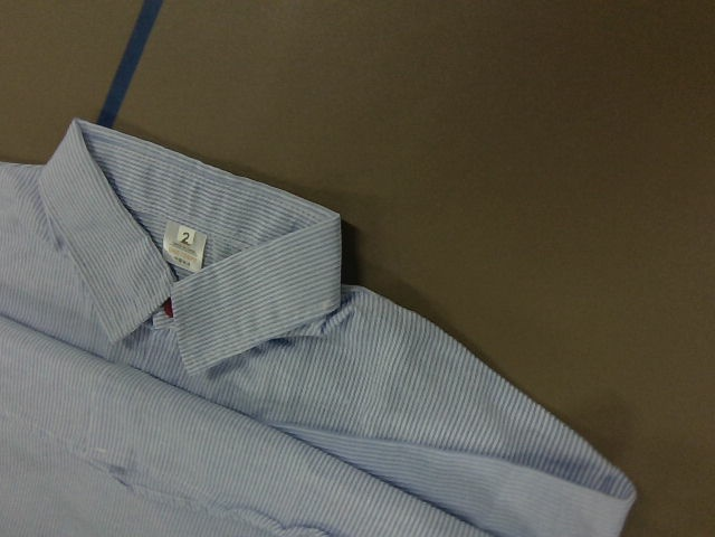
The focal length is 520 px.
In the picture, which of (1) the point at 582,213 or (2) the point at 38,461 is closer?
(1) the point at 582,213

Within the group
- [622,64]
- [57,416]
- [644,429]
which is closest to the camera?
[622,64]

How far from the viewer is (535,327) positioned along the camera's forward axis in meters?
0.251

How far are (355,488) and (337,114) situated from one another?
19.1 cm

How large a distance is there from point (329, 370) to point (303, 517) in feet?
0.264

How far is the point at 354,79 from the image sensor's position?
0.827ft

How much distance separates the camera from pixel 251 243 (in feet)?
0.899

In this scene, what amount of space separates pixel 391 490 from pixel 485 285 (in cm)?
11.6

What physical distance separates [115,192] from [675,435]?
31.0cm

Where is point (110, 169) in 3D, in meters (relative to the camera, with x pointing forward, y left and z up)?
(0.282, 0.136, 0.053)

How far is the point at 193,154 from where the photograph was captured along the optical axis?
0.910ft

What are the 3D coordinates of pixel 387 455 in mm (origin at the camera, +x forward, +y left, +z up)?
(272, -15, -99)

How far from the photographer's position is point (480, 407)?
25.9 centimetres

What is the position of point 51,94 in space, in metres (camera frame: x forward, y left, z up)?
(0.290, 0.173, 0.097)

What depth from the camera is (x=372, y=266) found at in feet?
0.868

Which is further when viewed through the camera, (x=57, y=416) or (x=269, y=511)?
(x=57, y=416)

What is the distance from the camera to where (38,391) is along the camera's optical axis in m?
0.324

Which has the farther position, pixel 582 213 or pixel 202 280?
pixel 202 280

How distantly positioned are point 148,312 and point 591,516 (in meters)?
0.249

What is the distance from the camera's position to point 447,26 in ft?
0.785

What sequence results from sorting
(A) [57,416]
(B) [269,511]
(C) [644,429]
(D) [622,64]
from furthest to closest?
1. (A) [57,416]
2. (B) [269,511]
3. (C) [644,429]
4. (D) [622,64]

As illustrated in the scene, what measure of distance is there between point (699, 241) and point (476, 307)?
0.102 metres

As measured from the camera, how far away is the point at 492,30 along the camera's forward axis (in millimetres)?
235
